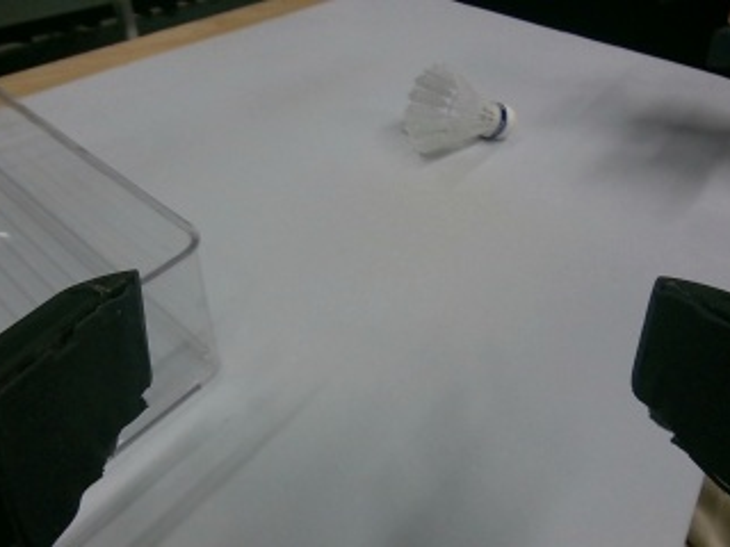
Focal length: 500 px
* **point column 564, row 472 depth value (centimeters):** 20.6
* **more distant of point column 550, row 258 / point column 414, row 33:** point column 414, row 33
* **more remote of point column 491, row 322 and point column 345, row 472:** point column 491, row 322
* **point column 409, row 217 or point column 500, row 140 nearer camera:** point column 409, row 217
